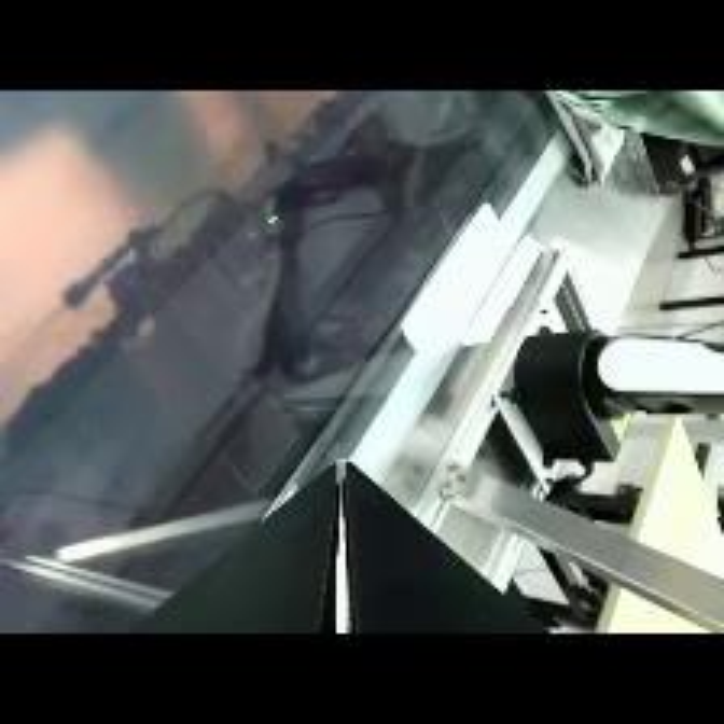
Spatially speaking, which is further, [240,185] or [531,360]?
[531,360]

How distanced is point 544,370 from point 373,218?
0.770ft

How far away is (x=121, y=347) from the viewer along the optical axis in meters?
0.480

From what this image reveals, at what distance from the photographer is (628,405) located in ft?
2.437

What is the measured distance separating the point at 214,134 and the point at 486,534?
1.523 feet

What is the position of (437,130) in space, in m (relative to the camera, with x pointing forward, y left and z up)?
(0.743, -0.096, 0.234)

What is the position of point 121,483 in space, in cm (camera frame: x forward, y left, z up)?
(48.1, 13.4, -6.7)

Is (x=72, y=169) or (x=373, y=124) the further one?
(x=373, y=124)

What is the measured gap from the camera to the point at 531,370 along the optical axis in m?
0.771

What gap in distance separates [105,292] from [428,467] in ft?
1.142

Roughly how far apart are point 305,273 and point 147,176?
0.154 metres

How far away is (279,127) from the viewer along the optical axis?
0.582 metres

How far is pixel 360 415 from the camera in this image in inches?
25.51

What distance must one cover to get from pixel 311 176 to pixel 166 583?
0.325 m

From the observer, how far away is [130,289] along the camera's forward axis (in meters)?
0.486

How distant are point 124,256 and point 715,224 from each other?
307.6 cm

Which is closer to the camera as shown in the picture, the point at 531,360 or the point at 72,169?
the point at 72,169

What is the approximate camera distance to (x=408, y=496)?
682mm

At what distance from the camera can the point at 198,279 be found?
527 millimetres

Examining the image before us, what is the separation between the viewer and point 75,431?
18.02 inches

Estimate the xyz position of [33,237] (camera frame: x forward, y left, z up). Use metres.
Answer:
(0.438, 0.171, 0.077)
